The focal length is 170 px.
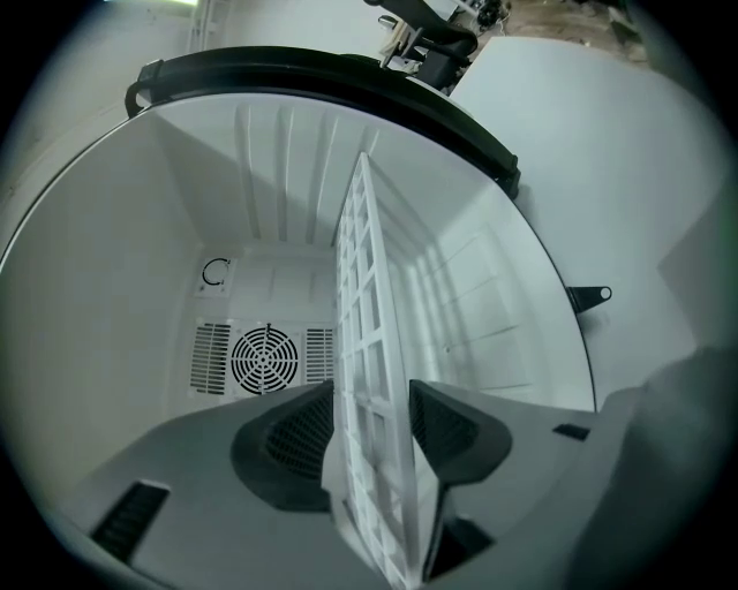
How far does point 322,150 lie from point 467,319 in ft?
0.875

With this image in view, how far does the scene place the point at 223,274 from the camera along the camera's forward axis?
21.5 centimetres

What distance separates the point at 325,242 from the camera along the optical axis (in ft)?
0.851

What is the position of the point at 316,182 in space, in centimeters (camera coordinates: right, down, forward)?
(-5.7, -12.6, 17.1)

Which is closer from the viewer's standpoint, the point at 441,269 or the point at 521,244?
the point at 521,244

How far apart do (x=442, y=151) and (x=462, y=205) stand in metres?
0.086

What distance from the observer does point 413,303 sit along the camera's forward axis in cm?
29.1

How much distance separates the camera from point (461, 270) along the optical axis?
235 mm

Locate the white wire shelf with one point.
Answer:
(363, 300)

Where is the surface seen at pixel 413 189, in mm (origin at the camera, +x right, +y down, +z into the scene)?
(55, -127, 186)

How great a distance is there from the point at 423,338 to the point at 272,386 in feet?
0.747

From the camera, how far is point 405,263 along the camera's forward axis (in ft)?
1.004

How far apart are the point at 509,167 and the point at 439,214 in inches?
4.80

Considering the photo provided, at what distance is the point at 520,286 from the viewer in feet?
0.514

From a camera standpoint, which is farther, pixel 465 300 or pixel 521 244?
pixel 465 300

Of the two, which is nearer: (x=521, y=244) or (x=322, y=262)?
(x=521, y=244)

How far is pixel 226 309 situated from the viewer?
19.9 cm

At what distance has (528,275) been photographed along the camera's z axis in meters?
0.148
